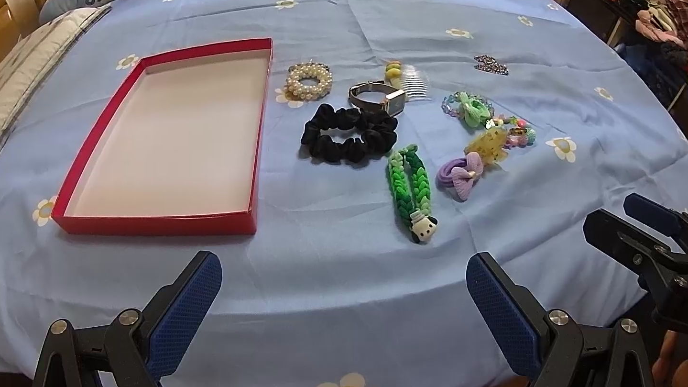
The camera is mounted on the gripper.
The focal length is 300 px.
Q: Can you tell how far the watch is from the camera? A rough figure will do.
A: 31 centimeters
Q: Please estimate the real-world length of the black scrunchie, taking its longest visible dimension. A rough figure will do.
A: 8 centimeters
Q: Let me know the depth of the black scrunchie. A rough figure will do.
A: 27 centimeters
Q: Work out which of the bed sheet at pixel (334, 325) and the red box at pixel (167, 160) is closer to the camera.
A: the bed sheet
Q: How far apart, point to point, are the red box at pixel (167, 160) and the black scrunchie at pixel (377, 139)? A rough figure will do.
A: 21 centimeters
